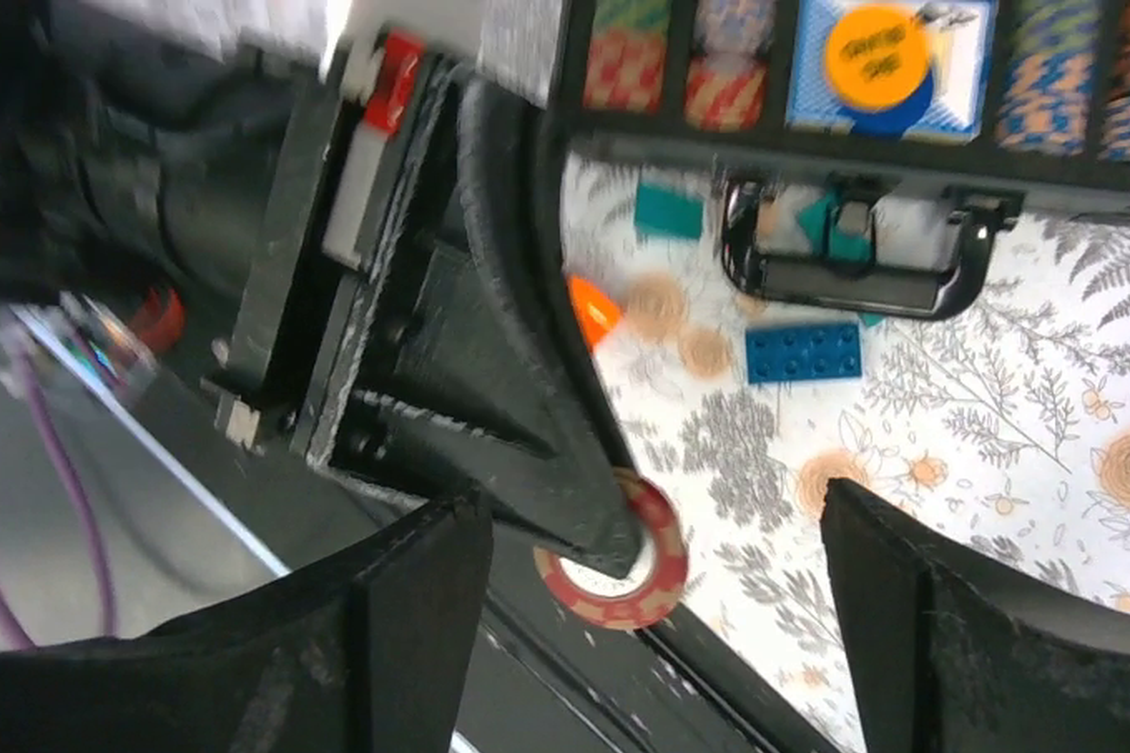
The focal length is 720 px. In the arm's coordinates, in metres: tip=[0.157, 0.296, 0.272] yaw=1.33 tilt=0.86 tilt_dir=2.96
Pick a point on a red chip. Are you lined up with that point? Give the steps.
Red chip: pixel (630, 610)
Going straight down, the gripper lands at: (696, 432)
Offset right in the picture ≈ -0.011 m
Offset up in the picture ≈ -0.037 m
Picture right, in the arm's axes = (cos(yaw), sin(yaw)) = (cos(1.33), sin(1.33)) = (0.238, 0.971)
Picture up, in the arm's axes = (-sin(yaw), cos(yaw)) = (-0.971, 0.238)
Move = offset right × picture right + offset up × picture up = -0.011 × (0.238, 0.971) + (-0.037) × (-0.971, 0.238) = (0.033, -0.019) m
Goal = tip + move = (0.157, 0.296) + (0.033, -0.019) = (0.190, 0.277) m
Length of the move = √(0.033² + (-0.019)²) = 0.038 m
Lined up (within 0.02 m)? 0.038 ≥ 0.02, so no
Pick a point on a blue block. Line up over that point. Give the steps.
Blue block: pixel (806, 353)
Going straight down, the gripper lands at: (696, 432)
Offset right in the picture ≈ 0.062 m
Offset up in the picture ≈ 0.044 m
Picture right, in the arm's axes = (cos(yaw), sin(yaw)) = (cos(1.33), sin(1.33)) = (0.238, 0.971)
Picture up, in the arm's axes = (-sin(yaw), cos(yaw)) = (-0.971, 0.238)
Move = offset right × picture right + offset up × picture up = 0.062 × (0.238, 0.971) + 0.044 × (-0.971, 0.238) = (-0.028, 0.071) m
Goal = tip + move = (0.157, 0.296) + (-0.028, 0.071) = (0.129, 0.367) m
Length of the move = √((-0.028)² + 0.071²) = 0.076 m
Lined up before moving (within 0.02 m)? 0.076 ≥ 0.02, so no
